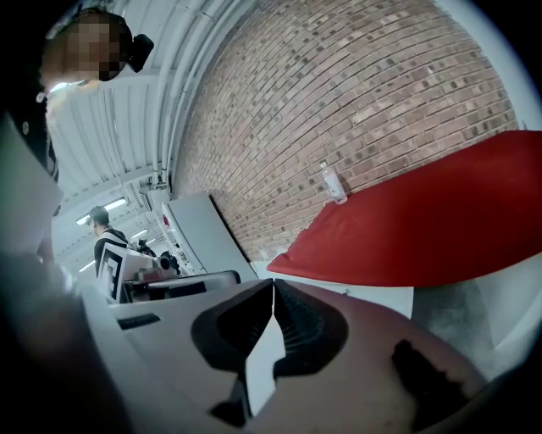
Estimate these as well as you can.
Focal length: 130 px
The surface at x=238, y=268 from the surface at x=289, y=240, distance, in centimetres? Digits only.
87
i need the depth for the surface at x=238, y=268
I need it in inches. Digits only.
61
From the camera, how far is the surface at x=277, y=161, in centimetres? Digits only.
86
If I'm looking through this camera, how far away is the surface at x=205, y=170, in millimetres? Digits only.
1470
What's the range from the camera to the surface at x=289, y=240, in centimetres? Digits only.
112
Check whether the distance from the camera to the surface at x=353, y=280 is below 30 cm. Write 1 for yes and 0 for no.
1
